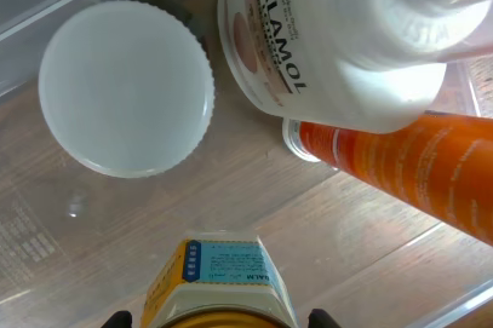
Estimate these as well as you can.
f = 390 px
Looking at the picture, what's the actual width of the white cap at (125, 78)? Approx. 5.1 cm.
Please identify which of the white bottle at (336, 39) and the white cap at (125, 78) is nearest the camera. The white bottle.
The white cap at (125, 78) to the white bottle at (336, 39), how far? Approx. 6.2 cm.
